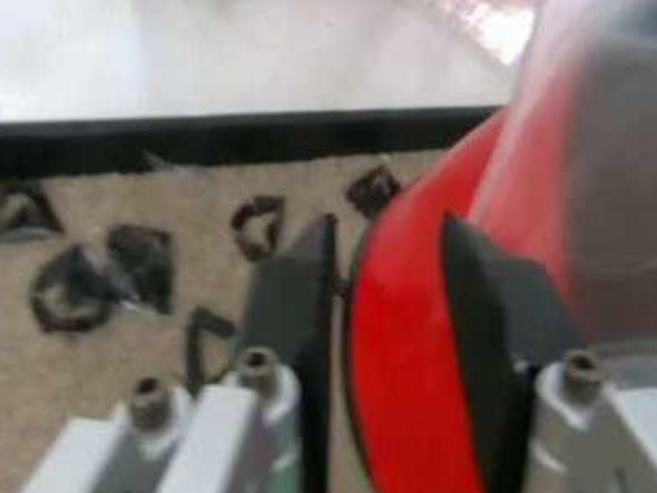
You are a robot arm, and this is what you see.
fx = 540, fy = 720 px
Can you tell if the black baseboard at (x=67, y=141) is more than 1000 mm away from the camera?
No
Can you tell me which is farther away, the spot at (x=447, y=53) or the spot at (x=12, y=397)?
I think the spot at (x=447, y=53).
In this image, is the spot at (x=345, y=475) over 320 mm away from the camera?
Yes
